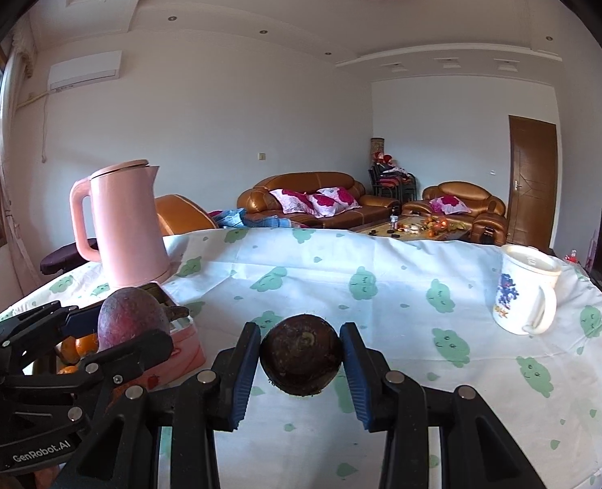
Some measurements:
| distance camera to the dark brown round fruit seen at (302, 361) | 0.101 meters |
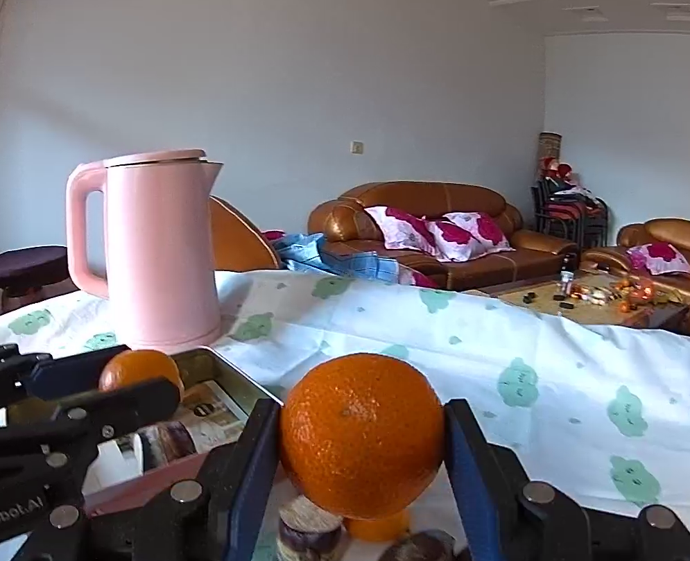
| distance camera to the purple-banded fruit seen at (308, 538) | 0.189 meters |
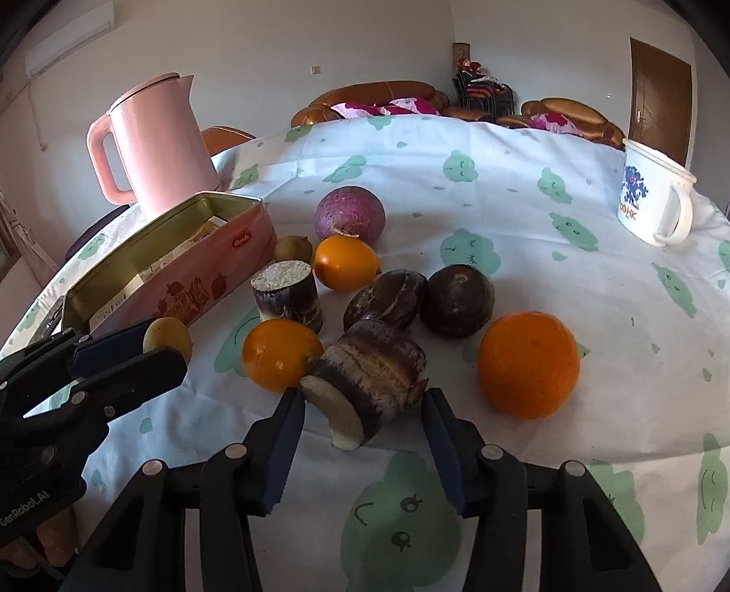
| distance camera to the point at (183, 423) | 0.127 meters |
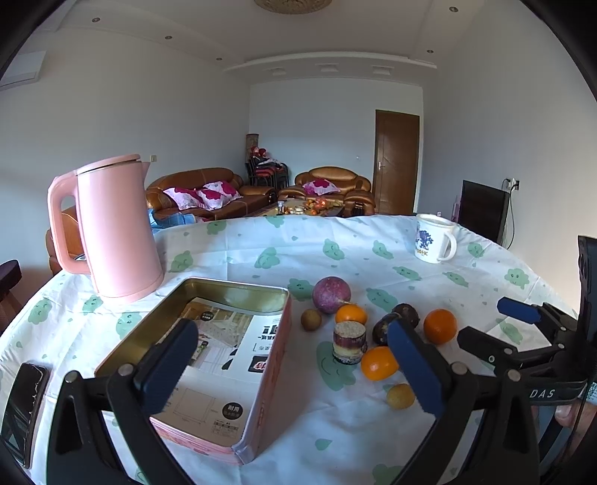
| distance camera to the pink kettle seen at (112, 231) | 0.262 meters |
